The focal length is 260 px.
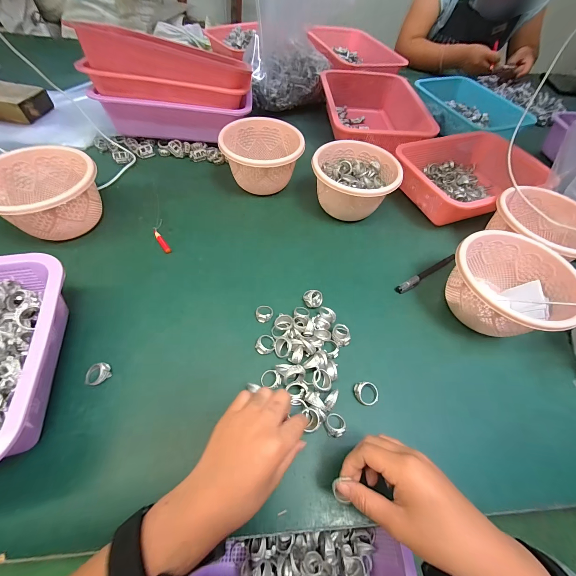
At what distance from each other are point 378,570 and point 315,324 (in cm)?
29.8

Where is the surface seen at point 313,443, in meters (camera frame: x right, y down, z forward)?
(0.027, 0.168, 0.285)

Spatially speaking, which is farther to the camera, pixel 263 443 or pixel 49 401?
pixel 49 401

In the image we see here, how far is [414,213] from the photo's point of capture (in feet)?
1.696

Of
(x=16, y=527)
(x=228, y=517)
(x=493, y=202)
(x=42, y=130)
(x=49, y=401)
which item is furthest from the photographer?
(x=42, y=130)

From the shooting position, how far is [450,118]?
65.9 centimetres

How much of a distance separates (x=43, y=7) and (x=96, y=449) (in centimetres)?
213.8

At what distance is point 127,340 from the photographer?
338mm

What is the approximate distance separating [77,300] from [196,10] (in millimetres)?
2019

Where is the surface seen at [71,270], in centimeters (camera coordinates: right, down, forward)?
(-31.8, -2.6, 38.7)

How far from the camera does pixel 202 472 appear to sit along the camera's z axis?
7.92 inches

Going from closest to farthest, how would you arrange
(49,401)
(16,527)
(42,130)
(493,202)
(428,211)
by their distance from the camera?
(16,527) < (49,401) < (493,202) < (428,211) < (42,130)

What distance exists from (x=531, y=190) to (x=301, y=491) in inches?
22.33

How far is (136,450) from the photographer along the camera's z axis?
0.275m

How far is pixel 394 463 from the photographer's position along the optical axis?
0.667 ft

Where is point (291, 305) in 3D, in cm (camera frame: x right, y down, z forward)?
(0.5, 2.6, 38.2)

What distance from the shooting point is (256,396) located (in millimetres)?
238

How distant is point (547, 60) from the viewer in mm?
1047

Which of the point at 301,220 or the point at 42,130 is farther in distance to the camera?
the point at 42,130

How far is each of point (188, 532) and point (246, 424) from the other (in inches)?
2.85

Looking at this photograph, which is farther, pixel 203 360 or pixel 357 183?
pixel 357 183

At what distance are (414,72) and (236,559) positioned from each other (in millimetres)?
1420

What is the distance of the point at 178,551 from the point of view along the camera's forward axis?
168 mm
